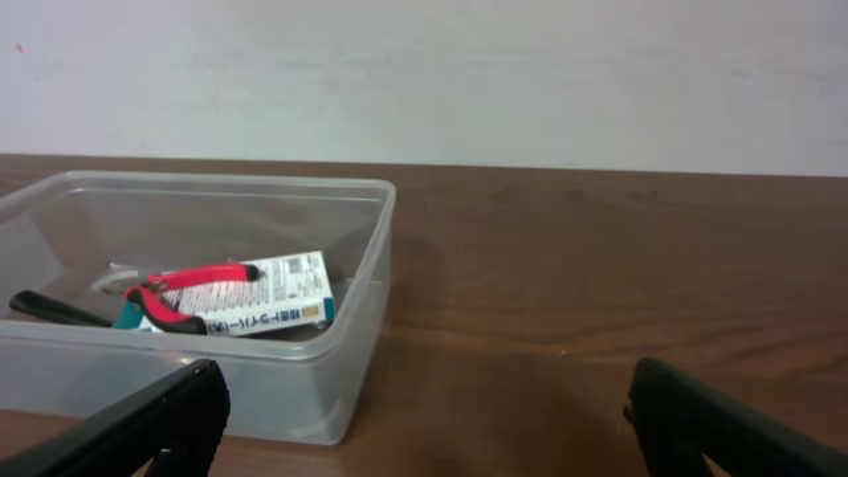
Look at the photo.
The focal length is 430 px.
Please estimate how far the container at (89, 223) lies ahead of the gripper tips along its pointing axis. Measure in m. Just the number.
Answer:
0.291
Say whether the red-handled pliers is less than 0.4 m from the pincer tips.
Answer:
yes
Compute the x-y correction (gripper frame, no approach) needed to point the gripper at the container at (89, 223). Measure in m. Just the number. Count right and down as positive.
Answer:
[-0.309, 0.082]
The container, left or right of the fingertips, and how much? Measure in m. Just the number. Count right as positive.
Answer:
-0.309
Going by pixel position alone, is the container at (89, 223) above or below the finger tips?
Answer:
above
